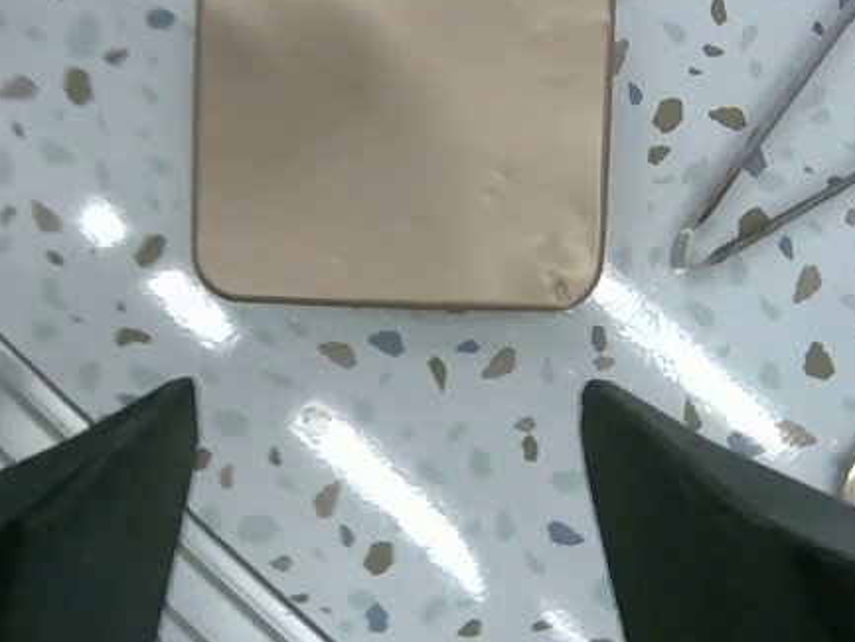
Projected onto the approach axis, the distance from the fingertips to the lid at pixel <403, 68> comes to 8.4 in.
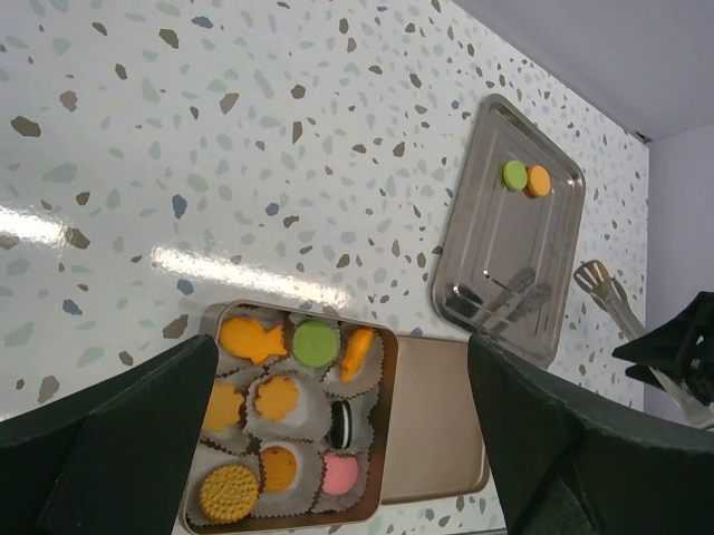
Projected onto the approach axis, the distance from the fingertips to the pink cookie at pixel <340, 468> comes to 2.3 in.
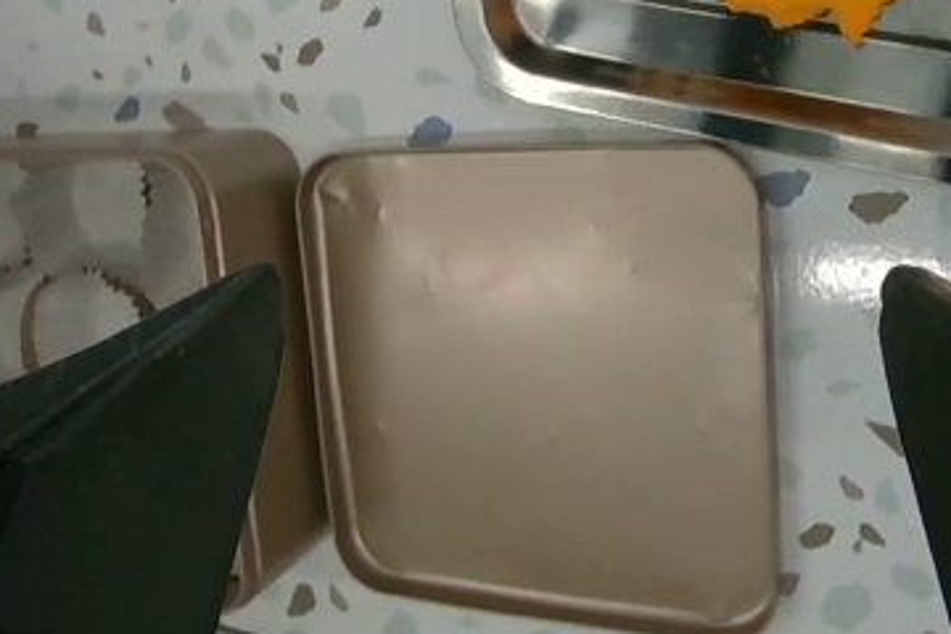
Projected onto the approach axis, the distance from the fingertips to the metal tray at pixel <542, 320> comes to 4.9 in.
